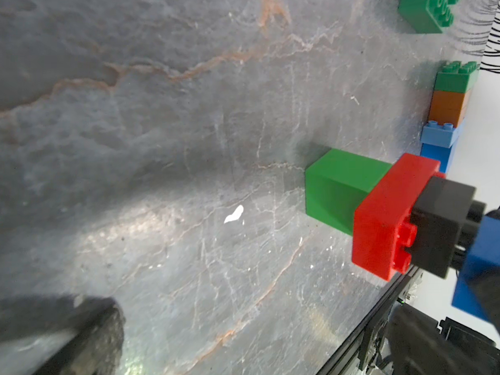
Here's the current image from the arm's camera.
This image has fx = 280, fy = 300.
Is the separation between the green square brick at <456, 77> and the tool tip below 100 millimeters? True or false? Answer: false
